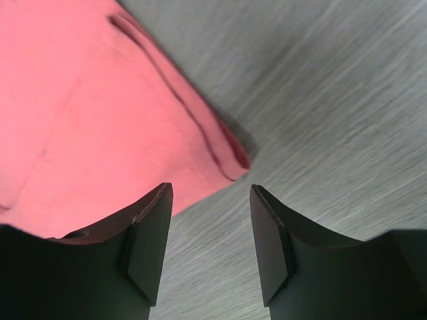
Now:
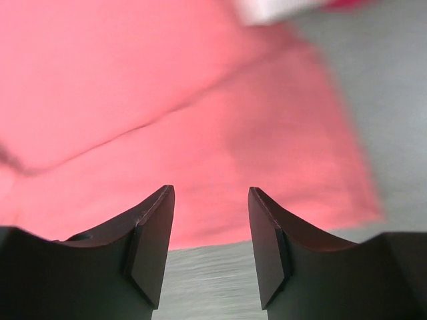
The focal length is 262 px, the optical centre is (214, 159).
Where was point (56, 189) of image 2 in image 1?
[51, 210]
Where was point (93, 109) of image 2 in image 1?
[39, 114]
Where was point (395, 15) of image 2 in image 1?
out of view
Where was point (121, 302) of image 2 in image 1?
on the gripper
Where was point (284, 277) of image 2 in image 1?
on the gripper
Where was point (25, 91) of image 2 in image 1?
out of view
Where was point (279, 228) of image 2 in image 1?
on the gripper
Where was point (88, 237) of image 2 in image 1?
on the gripper
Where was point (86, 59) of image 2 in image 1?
[12, 66]
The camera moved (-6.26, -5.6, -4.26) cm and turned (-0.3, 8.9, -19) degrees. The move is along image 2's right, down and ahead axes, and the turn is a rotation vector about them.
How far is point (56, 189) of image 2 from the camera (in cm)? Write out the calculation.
Match in image 1: (51, 210)
Lens distortion: small
Without the rotation = (51, 210) rotated by (0.3, -8.9, 19) degrees = (-20, 145)
Parallax in x = -20 - 56 = -76 px
Pixels from centre = -20 - 214 = -234 px
Depth = (focal length * move right - pixels from centre * move ahead) / parallax = (262 * (-6.26) - (-234) * (-4.26)) / (-76) = (-1640.12 - 996.84) / (-76) = -2636.96 / (-76) = 34.7 cm
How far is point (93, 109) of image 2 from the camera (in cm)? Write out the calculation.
Match in image 1: (39, 114)
Lens distortion: small
Without the rotation = (39, 114) rotated by (0.3, -8.9, 19) degrees = (2, 38)
Parallax in x = 2 - 93 = -91 px
Pixels from centre = 2 - 214 = -212 px
Depth = (focal length * move right - pixels from centre * move ahead) / parallax = (262 * (-6.26) - (-212) * (-4.26)) / (-91) = (-1640.12 - 903.12) / (-91) = -2543.24 / (-91) = 27.9 cm
